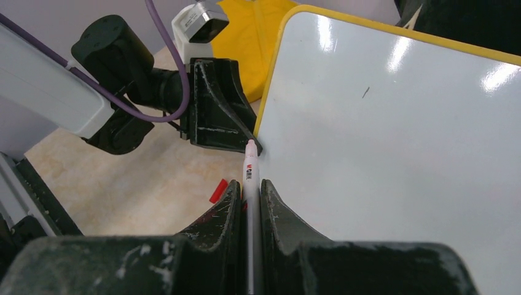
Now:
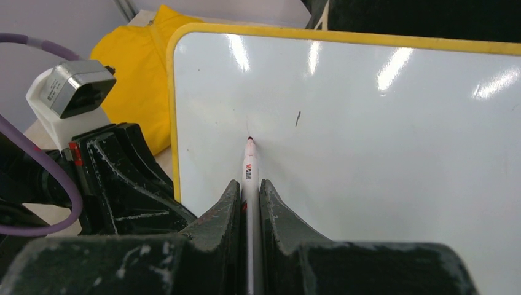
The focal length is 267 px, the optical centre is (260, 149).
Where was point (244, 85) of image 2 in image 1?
[332, 58]
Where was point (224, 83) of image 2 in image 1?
[317, 54]
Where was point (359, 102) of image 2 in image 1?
[417, 89]
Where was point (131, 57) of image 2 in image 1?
[233, 24]
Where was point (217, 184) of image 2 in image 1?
[288, 131]
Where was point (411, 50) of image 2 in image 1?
[471, 56]
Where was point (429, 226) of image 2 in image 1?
[448, 202]
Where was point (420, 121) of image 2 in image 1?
[463, 113]
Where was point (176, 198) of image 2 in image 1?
[252, 136]
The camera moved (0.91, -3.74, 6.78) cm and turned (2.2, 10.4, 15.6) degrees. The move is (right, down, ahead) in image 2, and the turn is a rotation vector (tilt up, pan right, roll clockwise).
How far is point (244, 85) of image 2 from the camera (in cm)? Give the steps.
Match in image 1: (332, 58)
Lens distortion: small
Corrected for the turn = (332, 58) rotated by (-2.2, -10.4, -15.6) degrees = (257, 62)
Parallax in y = 62 - 85 = -23 px
Pixels from centre = 62 - 149 = -87 px
Depth = (focal length · move down - pixels from centre · move ahead) / parallax = (267 · (-3.74) - (-87) · 6.78) / (-23) = (-998.58 - (-589.86)) / (-23) = -408.72 / (-23) = 17.8 cm
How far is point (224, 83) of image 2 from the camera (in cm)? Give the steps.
Match in image 1: (317, 54)
Lens distortion: small
Corrected for the turn = (317, 54) rotated by (-2.2, -10.4, -15.6) degrees = (243, 61)
Parallax in y = 61 - 83 = -22 px
Pixels from centre = 61 - 149 = -88 px
Depth = (focal length · move down - pixels from centre · move ahead) / parallax = (267 · (-3.74) - (-88) · 6.78) / (-22) = (-998.58 - (-596.64)) / (-22) = -401.94 / (-22) = 18.3 cm
